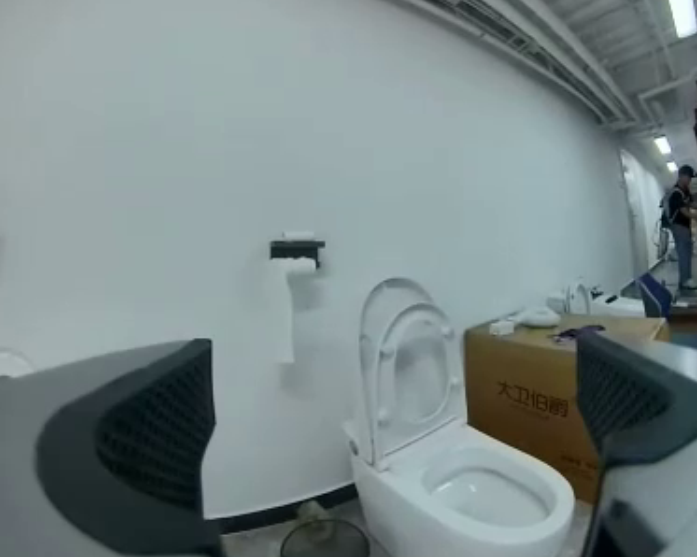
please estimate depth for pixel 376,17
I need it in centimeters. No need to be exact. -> about 105 cm
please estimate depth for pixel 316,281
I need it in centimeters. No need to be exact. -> about 104 cm
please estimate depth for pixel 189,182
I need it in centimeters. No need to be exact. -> about 85 cm
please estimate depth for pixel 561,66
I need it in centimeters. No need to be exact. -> about 150 cm
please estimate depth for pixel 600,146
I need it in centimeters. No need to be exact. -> about 228 cm
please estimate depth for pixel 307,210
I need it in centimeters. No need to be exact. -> about 101 cm
